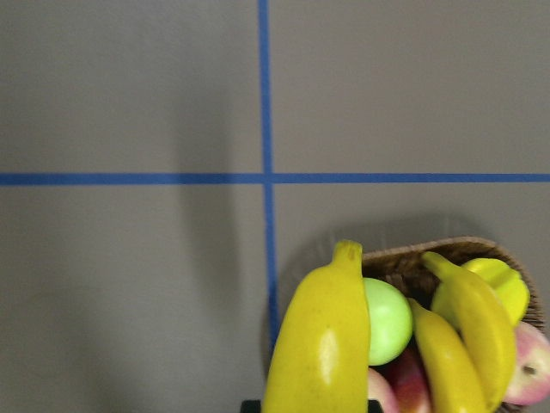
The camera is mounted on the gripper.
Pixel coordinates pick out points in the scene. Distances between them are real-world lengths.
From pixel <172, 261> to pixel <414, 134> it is 28.3 centimetres.
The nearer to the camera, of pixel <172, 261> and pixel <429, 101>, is pixel <172, 261>.
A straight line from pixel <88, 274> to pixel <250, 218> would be 14.8 centimetres long.
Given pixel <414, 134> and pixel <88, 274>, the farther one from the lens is pixel <414, 134>.
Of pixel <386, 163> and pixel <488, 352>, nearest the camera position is pixel <488, 352>.
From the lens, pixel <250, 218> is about 37.7 centimetres away.
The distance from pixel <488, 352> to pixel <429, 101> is 26.2 centimetres.
